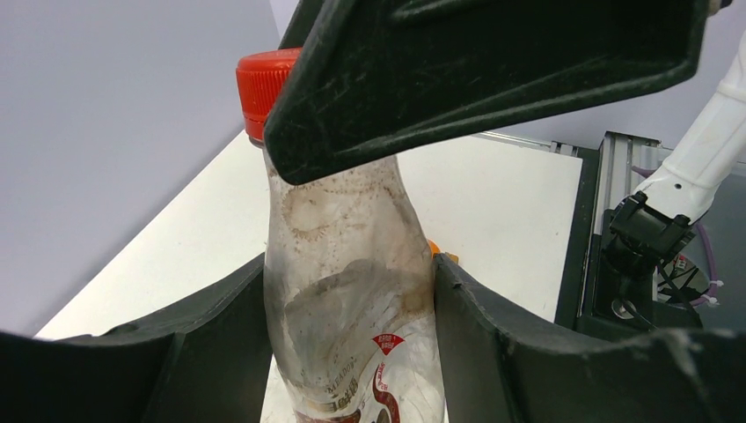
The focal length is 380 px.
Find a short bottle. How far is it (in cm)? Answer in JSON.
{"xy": [348, 260], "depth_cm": 10.1}
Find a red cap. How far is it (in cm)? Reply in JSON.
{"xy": [262, 70], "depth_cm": 8.1}
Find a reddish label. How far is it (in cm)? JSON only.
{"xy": [387, 339], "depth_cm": 11.4}
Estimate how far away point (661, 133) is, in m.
0.69
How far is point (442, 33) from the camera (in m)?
0.07
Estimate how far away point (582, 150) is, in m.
0.73
